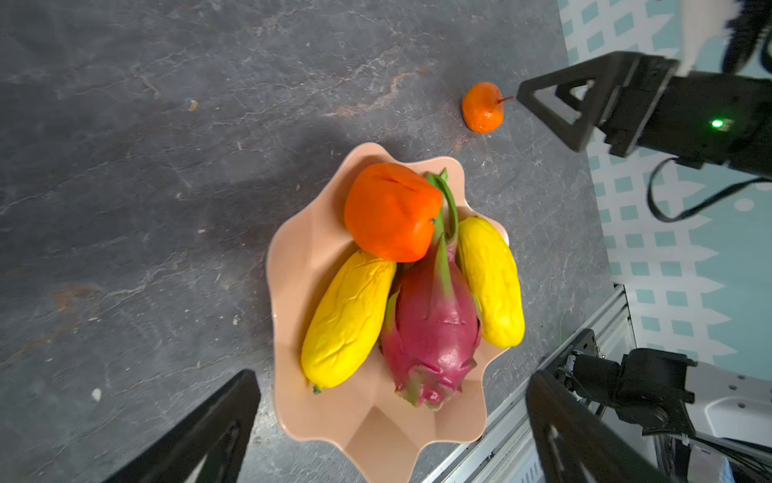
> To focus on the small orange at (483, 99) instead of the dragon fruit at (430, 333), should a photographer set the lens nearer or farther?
farther
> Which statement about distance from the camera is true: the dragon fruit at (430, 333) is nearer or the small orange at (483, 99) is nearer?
the dragon fruit is nearer
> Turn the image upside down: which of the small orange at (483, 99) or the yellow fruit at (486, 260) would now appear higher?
the yellow fruit
